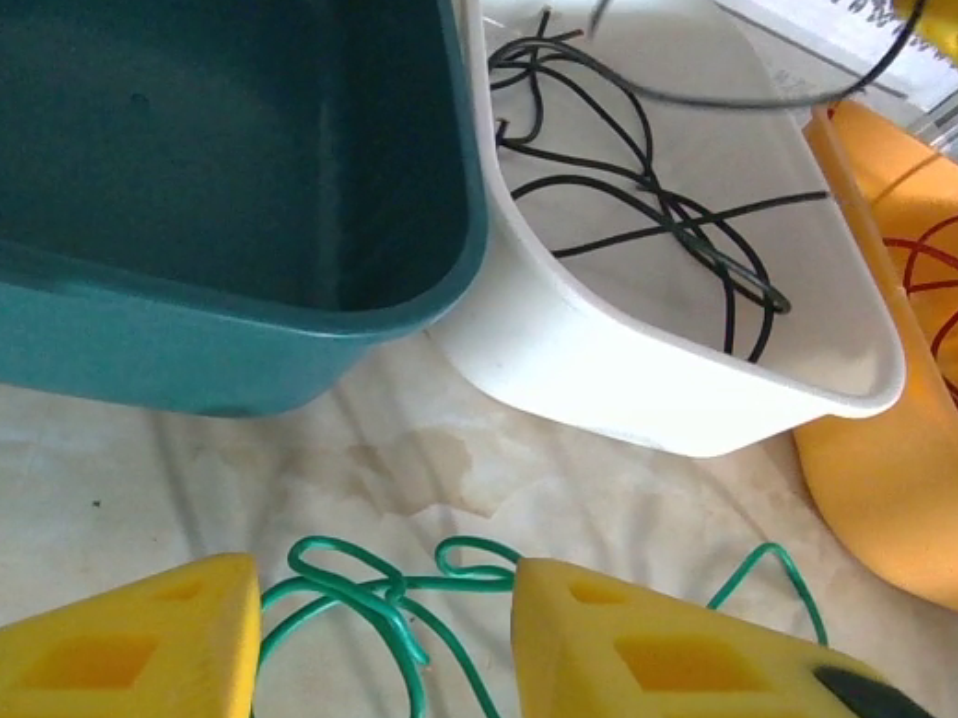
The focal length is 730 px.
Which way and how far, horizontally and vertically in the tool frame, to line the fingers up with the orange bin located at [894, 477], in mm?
Aligning the claw with the orange bin located at [894, 477] in the end effector's frame takes 172 millimeters to the right and 80 millimeters down.
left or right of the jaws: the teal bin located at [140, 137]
It's left for the teal bin located at [140, 137].
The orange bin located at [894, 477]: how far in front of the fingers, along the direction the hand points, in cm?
12.8 centimeters along the approach axis.
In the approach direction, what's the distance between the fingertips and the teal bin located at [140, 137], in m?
About 0.159 meters.
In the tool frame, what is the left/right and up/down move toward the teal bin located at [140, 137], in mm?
To line the gripper up with the teal bin located at [140, 137] in its own frame, it should move 77 millimeters to the left and 27 millimeters up.
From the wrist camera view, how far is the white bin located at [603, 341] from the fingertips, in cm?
Around 11.2 centimeters to the white bin located at [603, 341].
